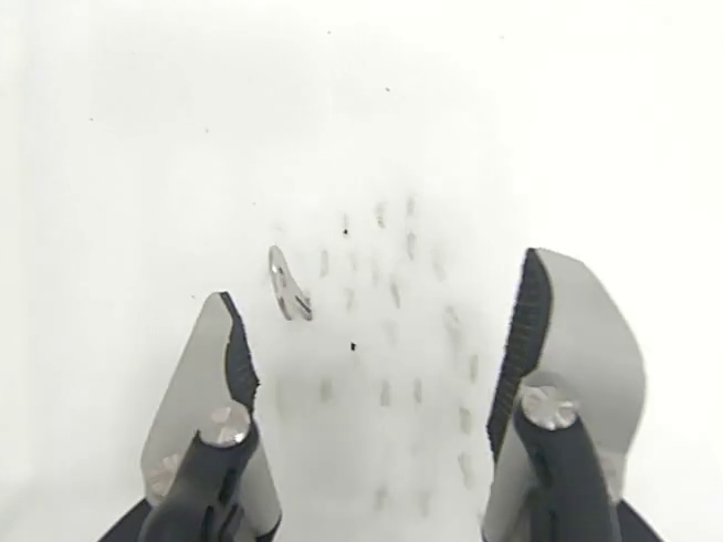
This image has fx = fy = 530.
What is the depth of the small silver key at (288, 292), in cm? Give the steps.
Real size ≈ 2.2 cm
Opposite edges: (267, 258), (304, 319)
Size in the image = √((304 − 267)² + (319 − 258)²) = 71 px
Depth = focal length × real size ÷ size in the image = 530 × 2.2 ÷ 71 = 16.4 cm
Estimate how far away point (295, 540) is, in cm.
14.7
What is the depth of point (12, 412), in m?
0.15
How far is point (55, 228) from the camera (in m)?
0.16
